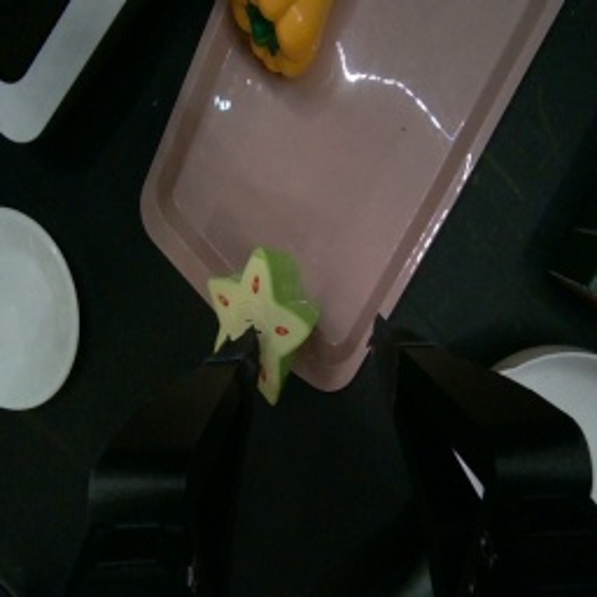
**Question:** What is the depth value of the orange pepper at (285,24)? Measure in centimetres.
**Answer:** About 16.5 centimetres

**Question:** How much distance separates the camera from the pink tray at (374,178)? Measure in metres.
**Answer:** About 0.203 metres

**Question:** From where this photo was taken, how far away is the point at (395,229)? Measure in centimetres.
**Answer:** About 20.4 centimetres

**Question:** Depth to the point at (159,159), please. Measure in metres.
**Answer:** About 0.205 metres

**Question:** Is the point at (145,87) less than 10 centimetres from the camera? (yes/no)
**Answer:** No

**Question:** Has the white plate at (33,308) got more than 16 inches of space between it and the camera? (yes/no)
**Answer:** No

